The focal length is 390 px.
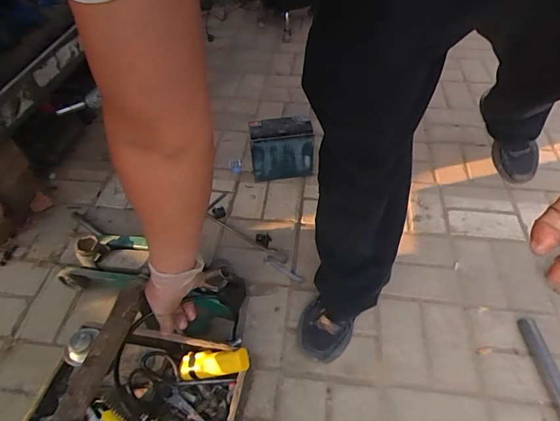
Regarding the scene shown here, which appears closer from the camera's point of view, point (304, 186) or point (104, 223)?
point (104, 223)

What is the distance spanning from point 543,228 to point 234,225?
0.815m

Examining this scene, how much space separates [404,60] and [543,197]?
85.3 cm

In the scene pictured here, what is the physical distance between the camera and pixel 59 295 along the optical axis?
861 mm

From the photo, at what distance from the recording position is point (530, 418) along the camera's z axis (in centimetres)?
71.6

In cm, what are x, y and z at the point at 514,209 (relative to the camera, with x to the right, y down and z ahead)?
(62.6, -0.3, 104.3)

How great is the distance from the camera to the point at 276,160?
107.3 centimetres

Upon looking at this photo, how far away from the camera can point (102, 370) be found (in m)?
0.534

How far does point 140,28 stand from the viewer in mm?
250

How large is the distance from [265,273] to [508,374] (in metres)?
0.540

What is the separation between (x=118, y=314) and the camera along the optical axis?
0.572 meters

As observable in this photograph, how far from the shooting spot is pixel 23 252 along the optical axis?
3.078 ft

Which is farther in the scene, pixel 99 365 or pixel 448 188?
pixel 448 188

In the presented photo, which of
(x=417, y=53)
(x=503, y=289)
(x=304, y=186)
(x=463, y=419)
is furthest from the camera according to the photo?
(x=304, y=186)

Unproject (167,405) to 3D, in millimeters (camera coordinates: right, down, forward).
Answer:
(-202, 350, 700)

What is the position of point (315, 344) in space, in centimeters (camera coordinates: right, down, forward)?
(7.0, 26.6, 77.5)

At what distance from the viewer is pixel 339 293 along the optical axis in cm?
73.5

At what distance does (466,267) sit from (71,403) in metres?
0.845

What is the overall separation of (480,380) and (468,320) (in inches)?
5.11

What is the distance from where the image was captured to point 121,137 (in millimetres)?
327

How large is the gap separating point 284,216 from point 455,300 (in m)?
0.455

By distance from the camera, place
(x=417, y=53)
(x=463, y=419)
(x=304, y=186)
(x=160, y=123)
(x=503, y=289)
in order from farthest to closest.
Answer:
(x=304, y=186)
(x=503, y=289)
(x=463, y=419)
(x=417, y=53)
(x=160, y=123)

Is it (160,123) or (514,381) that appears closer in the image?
(160,123)
